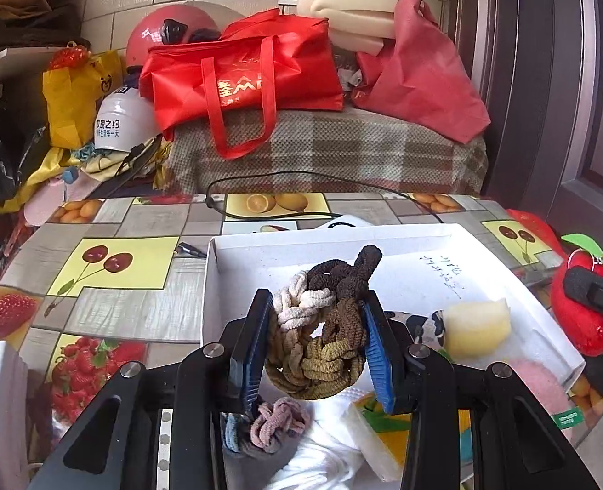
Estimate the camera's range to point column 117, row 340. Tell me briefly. The camera is 7.8in from point column 117, row 340.
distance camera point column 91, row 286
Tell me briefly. Roughly 9.6in from the viewpoint.
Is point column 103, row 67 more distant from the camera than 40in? No.
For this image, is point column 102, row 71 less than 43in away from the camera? Yes.
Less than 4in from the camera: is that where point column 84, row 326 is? No.
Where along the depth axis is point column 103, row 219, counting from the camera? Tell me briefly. That's 13.8in.
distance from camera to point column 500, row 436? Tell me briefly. It's about 1.7in away.
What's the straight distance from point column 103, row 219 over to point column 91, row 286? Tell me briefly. 6.0in
